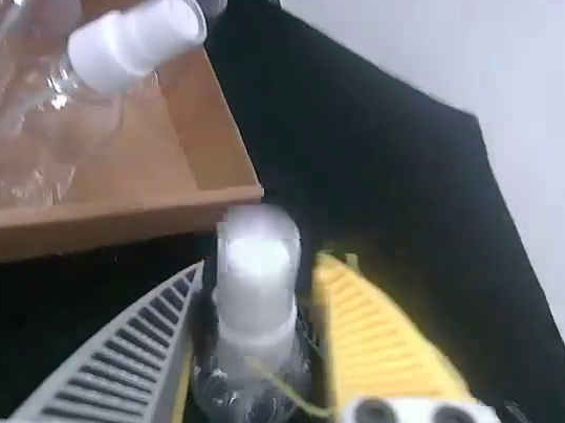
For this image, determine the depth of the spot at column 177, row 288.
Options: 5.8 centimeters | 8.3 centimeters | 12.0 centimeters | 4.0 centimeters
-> 12.0 centimeters
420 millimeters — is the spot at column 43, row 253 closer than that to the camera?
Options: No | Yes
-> Yes
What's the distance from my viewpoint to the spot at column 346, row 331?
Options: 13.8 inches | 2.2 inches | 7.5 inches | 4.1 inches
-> 4.1 inches
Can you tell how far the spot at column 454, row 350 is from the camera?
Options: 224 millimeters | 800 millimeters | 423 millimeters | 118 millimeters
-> 423 millimeters
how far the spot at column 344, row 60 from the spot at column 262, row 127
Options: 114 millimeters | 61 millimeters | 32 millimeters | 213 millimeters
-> 213 millimeters
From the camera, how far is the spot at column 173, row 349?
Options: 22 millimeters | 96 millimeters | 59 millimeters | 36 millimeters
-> 96 millimeters
